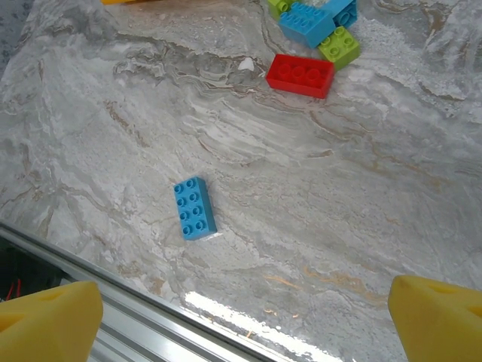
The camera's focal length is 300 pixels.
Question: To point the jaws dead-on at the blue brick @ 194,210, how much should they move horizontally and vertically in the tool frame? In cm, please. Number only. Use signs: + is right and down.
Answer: [-5.1, 9.1]

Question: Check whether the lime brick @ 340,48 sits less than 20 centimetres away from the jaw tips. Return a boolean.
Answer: false

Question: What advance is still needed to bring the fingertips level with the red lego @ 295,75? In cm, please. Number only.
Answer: 25.3

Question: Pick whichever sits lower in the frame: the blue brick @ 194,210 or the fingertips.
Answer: the fingertips

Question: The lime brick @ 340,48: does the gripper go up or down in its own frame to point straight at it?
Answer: up

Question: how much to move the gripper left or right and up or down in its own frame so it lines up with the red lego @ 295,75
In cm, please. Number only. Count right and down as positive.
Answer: [5.6, -4.2]

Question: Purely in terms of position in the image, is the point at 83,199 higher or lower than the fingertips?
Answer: higher

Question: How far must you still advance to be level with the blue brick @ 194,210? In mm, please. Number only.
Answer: 203

